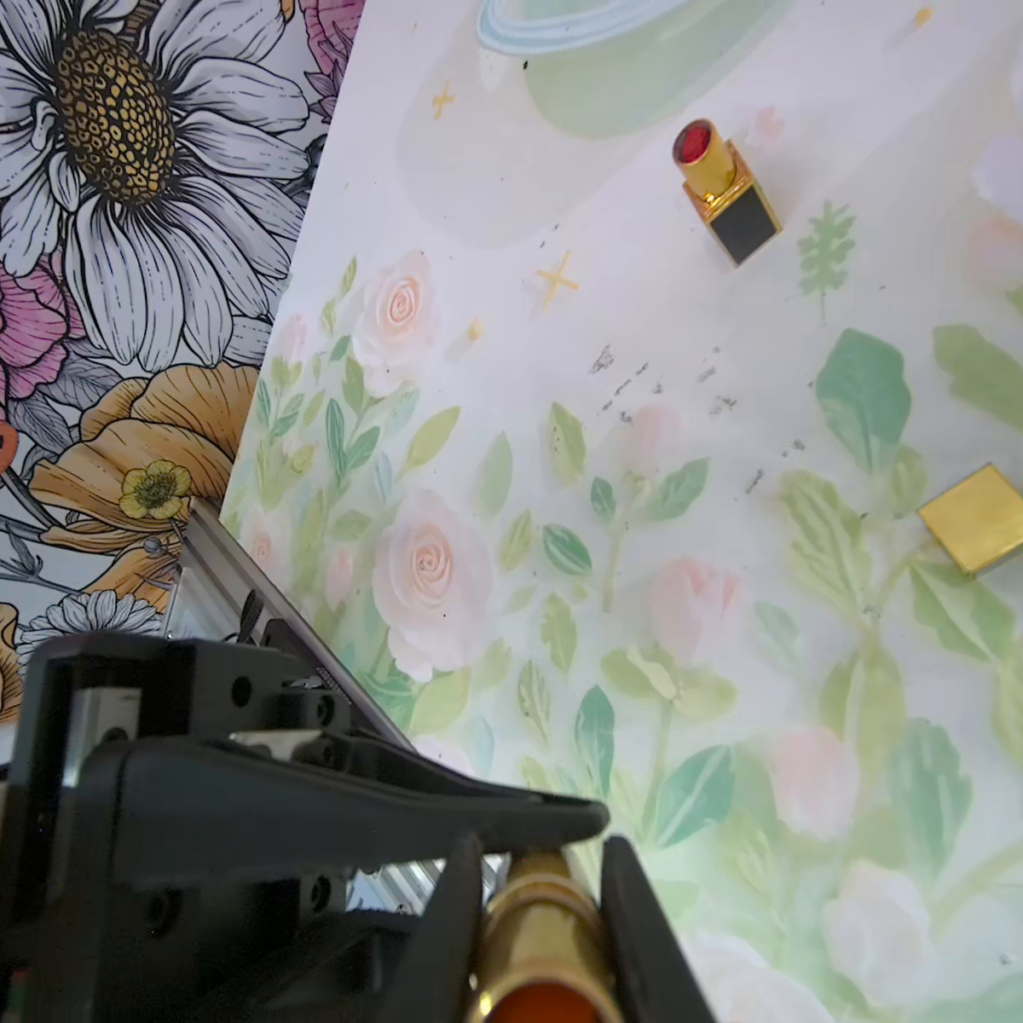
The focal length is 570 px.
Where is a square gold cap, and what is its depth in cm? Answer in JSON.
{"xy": [983, 520], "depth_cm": 16.6}
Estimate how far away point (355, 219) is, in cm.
44.9
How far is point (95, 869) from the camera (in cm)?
9.4
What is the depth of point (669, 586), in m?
0.262
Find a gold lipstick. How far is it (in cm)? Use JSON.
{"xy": [727, 197], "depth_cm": 22.2}
